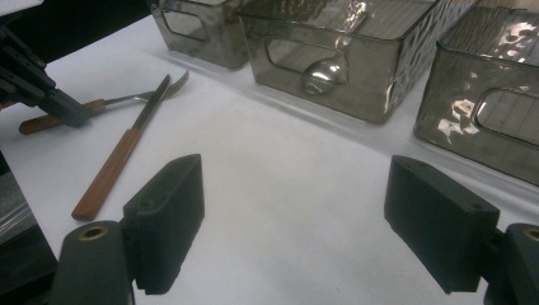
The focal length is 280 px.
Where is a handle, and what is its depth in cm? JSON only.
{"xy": [87, 209], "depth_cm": 21.3}
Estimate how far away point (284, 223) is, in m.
0.19
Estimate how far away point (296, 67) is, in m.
0.27
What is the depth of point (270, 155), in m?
0.23
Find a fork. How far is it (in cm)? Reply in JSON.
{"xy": [42, 123], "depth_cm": 31.3}
